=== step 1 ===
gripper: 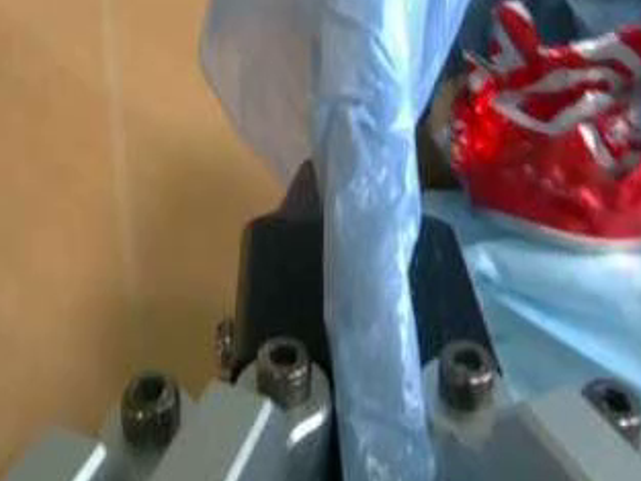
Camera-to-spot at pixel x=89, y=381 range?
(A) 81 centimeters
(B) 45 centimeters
B
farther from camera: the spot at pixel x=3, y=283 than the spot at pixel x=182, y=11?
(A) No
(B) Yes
A
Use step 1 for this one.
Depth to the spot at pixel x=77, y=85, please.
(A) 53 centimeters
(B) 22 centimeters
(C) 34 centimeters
A
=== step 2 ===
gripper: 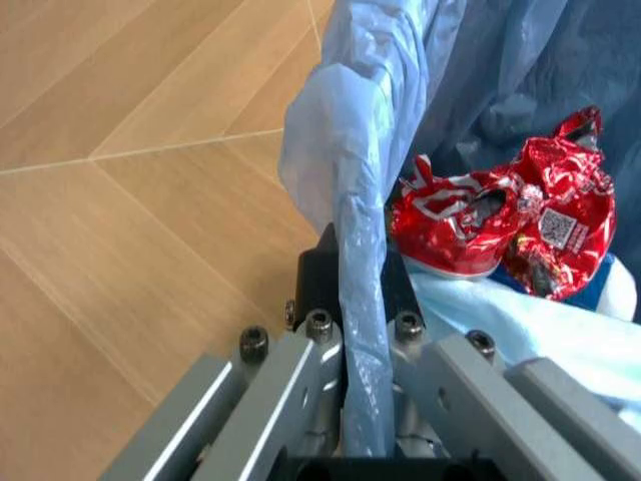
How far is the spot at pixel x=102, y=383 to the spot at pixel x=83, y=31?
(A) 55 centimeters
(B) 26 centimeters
A
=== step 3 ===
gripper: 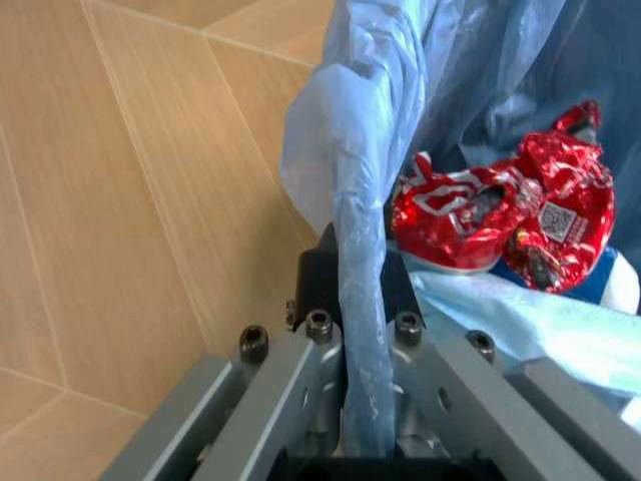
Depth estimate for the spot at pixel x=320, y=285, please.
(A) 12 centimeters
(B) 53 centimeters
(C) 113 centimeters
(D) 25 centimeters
A
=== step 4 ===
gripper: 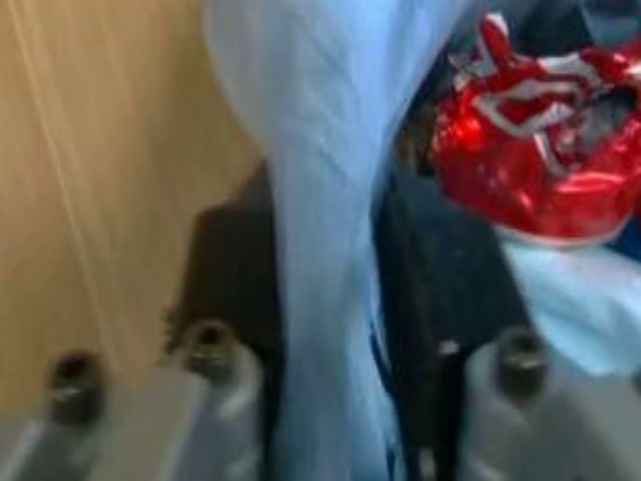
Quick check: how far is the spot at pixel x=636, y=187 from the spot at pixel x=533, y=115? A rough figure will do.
3 centimeters.
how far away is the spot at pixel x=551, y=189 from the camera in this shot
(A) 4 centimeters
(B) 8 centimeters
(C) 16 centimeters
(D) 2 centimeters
C
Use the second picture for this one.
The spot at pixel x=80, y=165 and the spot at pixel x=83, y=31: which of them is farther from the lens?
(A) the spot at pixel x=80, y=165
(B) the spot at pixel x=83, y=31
B
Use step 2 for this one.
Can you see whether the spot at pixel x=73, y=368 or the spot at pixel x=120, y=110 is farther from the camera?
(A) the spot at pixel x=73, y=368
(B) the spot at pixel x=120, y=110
B
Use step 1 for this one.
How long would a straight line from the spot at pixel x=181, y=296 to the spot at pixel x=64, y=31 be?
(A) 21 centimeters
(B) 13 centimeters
A
